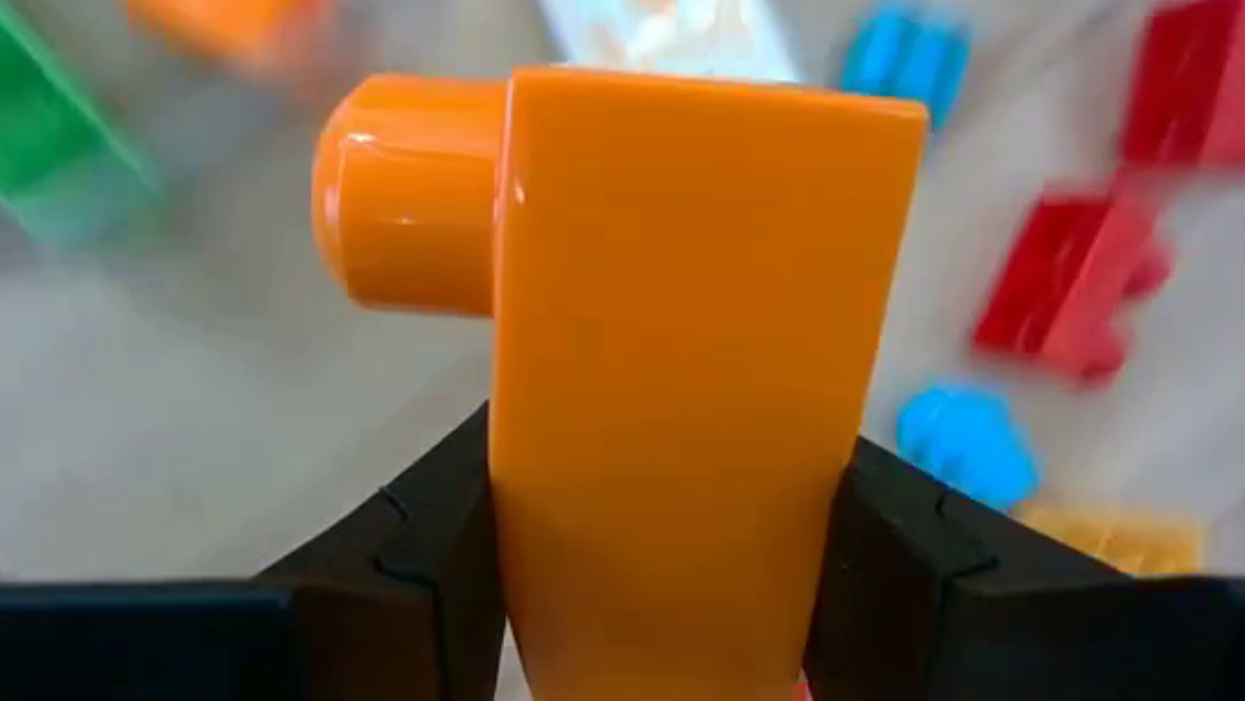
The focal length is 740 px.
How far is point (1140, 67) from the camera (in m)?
0.263
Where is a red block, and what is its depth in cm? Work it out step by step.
Location: (1088, 264)
Endpoints: (1043, 365), (1120, 196)
Size in the image = sqrt((1120 - 1043)^2 + (365 - 196)^2) = 186 px
Real size ≈ 5.9 cm
Depth = focal length * real size / size in the image = 740 * 5.9 / 186 = 23.5 cm
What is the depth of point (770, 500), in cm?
7.9
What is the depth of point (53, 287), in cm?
22.8
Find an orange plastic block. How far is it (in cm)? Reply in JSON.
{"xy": [655, 216], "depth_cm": 7.1}
